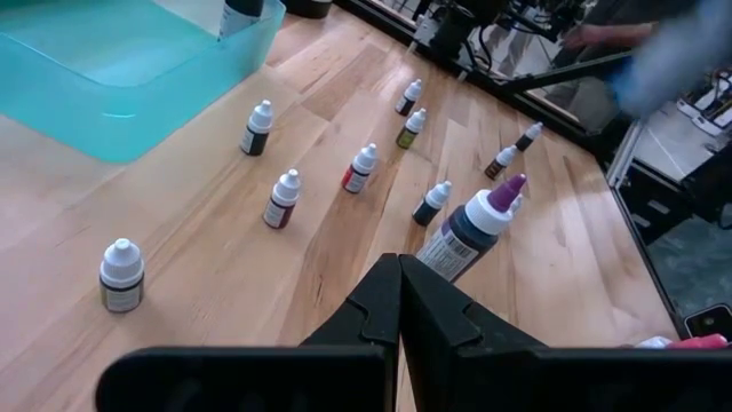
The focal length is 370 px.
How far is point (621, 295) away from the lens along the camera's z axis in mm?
407

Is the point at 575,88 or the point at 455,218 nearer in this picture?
the point at 455,218

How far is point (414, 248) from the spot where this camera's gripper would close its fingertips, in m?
0.21

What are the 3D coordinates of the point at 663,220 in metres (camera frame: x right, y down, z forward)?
(0.498, 0.017, 0.619)

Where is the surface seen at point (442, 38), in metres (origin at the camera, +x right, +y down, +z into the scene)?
(0.132, -0.312, 0.670)

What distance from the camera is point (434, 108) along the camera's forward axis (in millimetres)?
540

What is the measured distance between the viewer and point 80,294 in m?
0.19

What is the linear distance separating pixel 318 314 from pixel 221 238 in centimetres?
8.1

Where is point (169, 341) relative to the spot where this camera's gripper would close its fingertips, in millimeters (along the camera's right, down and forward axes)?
(-113, 49, 80)

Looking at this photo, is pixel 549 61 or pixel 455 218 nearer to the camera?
pixel 455 218

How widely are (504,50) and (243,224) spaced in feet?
2.16

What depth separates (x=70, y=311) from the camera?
18.0 cm

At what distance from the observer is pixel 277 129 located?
13.75 inches

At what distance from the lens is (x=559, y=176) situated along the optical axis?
1.864ft

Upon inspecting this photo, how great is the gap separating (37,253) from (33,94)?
0.314 ft

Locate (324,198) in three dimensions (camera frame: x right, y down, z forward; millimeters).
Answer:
(-38, -10, 313)

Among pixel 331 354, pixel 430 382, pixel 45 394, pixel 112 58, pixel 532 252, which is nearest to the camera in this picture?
pixel 331 354

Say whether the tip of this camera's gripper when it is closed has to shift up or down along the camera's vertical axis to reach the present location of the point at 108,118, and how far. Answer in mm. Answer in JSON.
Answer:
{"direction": "up", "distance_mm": 73}

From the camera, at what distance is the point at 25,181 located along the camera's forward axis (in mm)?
215

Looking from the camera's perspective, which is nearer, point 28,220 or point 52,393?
point 52,393

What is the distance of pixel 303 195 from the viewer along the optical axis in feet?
1.00

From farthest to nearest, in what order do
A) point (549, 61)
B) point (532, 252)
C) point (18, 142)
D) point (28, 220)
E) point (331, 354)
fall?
1. point (549, 61)
2. point (532, 252)
3. point (18, 142)
4. point (28, 220)
5. point (331, 354)

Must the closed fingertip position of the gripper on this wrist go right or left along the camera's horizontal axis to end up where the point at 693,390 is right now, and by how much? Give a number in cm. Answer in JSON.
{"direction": "right", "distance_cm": 2.2}

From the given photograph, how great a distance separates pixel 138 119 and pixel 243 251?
10.6 cm

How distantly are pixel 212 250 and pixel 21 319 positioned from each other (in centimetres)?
9.3

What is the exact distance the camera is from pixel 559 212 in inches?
19.08

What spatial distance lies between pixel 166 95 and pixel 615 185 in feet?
2.21
